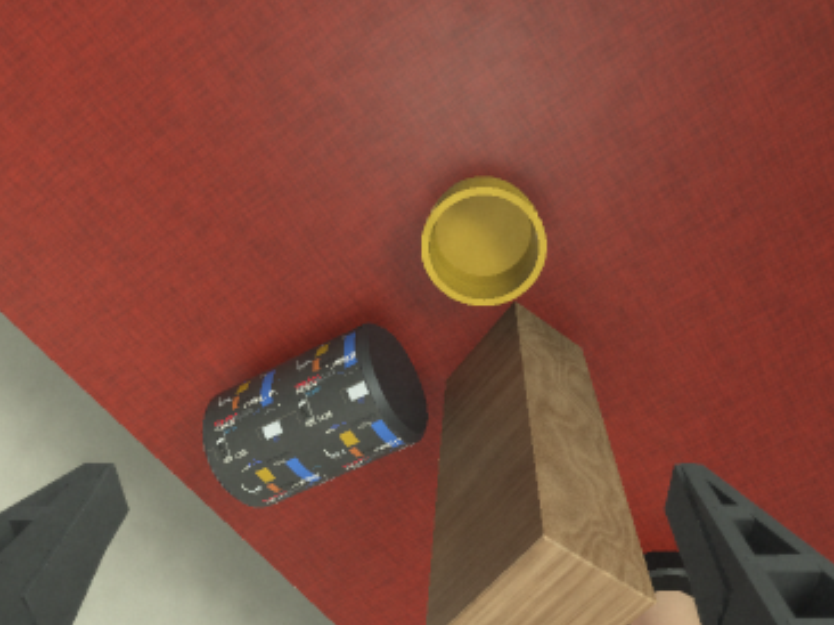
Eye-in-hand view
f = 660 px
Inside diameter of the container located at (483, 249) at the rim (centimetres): 5.8
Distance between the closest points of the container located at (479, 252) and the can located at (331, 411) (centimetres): 4.6
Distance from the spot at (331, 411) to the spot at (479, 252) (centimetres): 12.1
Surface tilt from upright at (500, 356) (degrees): 0
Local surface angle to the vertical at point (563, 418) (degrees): 0
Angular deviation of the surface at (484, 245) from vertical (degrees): 90
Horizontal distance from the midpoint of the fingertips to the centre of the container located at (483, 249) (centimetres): 4.4
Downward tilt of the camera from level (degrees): 64
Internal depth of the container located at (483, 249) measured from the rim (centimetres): 2.8
